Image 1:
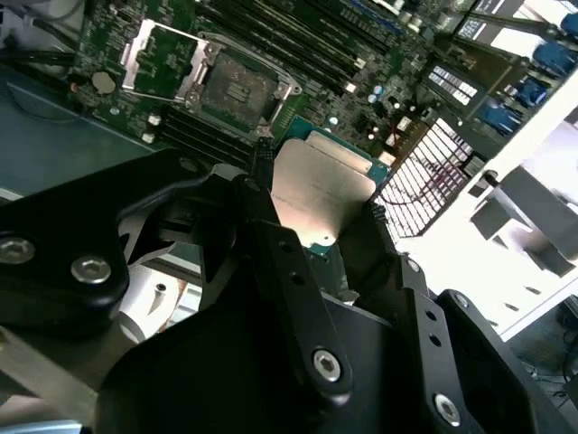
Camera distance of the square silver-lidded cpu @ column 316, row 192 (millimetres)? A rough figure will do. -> 147 mm
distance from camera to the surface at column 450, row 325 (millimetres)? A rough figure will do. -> 106 mm
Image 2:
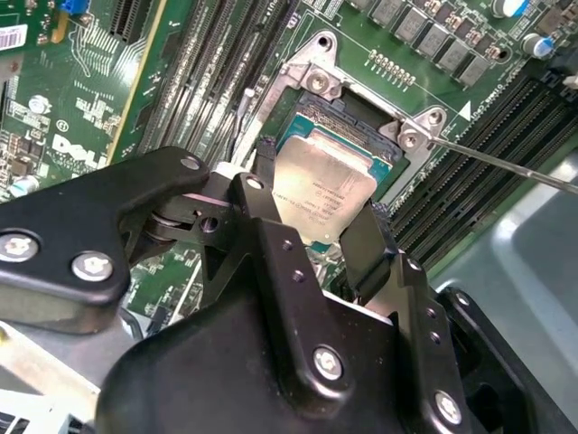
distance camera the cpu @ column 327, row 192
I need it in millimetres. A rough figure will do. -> 146 mm
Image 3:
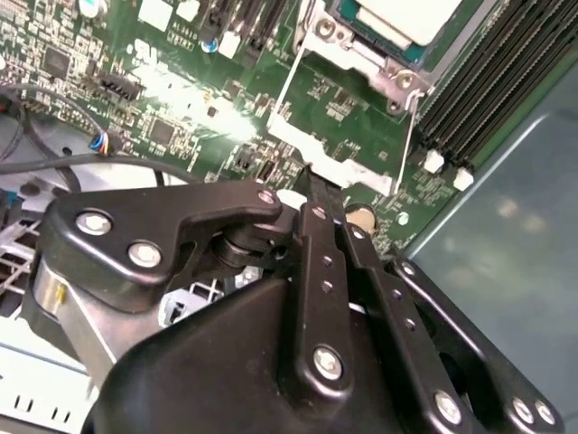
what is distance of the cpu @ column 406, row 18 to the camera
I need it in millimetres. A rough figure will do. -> 156 mm
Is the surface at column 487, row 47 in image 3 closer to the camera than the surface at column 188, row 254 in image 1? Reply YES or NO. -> YES
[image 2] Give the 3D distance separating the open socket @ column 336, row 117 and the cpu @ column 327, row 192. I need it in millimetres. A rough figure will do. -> 31 mm
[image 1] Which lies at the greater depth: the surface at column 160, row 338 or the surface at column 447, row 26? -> the surface at column 447, row 26
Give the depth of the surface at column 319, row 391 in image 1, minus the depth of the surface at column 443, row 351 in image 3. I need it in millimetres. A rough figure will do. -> -47 mm
